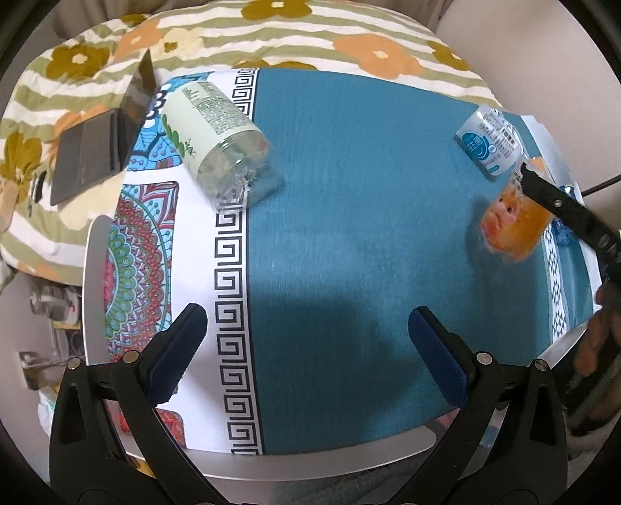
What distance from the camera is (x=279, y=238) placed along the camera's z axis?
0.186 meters

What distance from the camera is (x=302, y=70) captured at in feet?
0.813

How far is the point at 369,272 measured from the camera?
0.187 metres

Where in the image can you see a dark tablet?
[97, 148]

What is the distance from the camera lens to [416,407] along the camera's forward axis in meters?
0.157

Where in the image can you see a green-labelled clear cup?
(221, 144)

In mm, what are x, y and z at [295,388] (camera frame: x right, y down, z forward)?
(-9, 112, 156)

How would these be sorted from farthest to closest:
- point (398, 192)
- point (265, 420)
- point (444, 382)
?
point (398, 192), point (265, 420), point (444, 382)

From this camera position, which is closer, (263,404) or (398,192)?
(263,404)

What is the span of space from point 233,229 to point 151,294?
0.088 metres

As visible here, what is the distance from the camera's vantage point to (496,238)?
15.9 cm

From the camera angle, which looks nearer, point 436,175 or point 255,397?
point 255,397

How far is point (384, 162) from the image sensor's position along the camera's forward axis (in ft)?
0.716

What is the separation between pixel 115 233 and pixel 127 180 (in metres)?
0.056

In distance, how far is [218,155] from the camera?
139 mm

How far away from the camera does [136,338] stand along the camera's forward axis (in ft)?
0.473

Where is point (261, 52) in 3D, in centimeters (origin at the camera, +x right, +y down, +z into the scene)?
(-13.1, -52.9, 51.4)

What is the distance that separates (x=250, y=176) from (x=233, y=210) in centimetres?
3.1

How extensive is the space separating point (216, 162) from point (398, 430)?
25.8 cm
